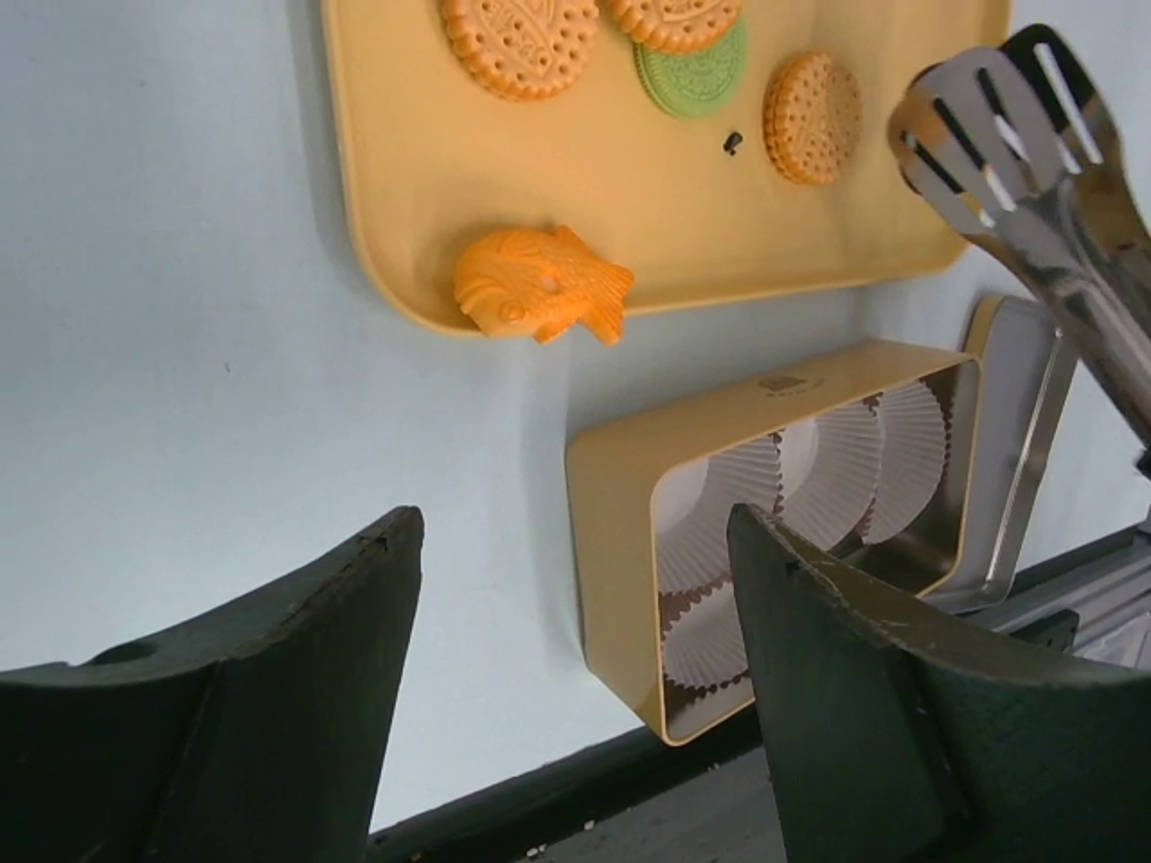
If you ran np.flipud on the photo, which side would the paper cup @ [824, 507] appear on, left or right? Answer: Right.
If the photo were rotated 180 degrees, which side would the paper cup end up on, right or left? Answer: Left.
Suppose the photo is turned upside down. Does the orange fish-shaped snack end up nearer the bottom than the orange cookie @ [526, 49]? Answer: No.
